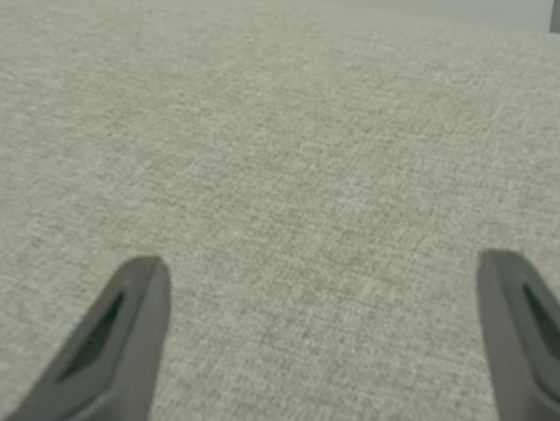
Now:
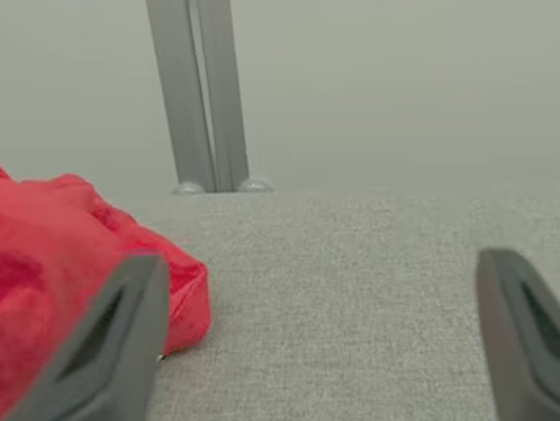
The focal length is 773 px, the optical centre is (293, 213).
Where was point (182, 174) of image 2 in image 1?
[558, 16]
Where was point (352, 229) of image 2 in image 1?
out of view
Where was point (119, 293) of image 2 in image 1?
on the gripper
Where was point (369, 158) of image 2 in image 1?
out of view
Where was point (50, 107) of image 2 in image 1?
out of view
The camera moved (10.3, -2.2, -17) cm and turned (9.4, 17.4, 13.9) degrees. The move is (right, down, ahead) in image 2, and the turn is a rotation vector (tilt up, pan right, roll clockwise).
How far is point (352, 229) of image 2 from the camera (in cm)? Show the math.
Match in image 1: out of view, so can't triangulate
Estimated depth ≈ 41.7 cm
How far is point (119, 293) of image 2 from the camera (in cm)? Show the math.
Match in image 1: it moves with the camera, so can't triangulate
Estimated depth ≈ 10.0 cm
